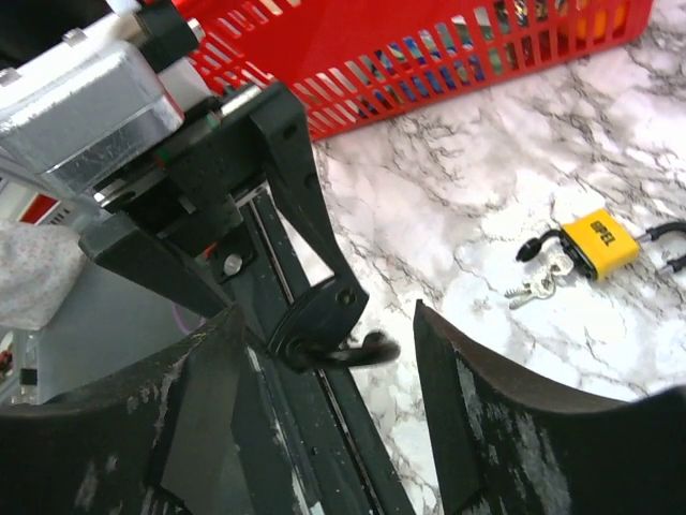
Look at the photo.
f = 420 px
What's the depth of the spot at pixel (411, 236) in this frame?
(A) 78cm
(B) 43cm
(C) 13cm
(D) 24cm
=> (B)
What's the straight distance from the spot at pixel (351, 450) over to the spot at pixel (621, 490)?
(A) 38cm
(B) 25cm
(C) 17cm
=> (A)
Judging from the image, how far is the spot at pixel (412, 137) from the spot at pixel (411, 236)?
(A) 6cm
(B) 12cm
=> (B)
Quick one: the spot at pixel (180, 496) nearer the lens than the spot at pixel (621, 490)?
(A) Yes
(B) No
=> (B)
What's the depth of the spot at pixel (351, 450) in this frame?
(A) 9cm
(B) 80cm
(C) 19cm
(D) 39cm
=> (D)
What's the camera depth reading for the spot at pixel (412, 137)?
(A) 100cm
(B) 47cm
(C) 214cm
=> (B)
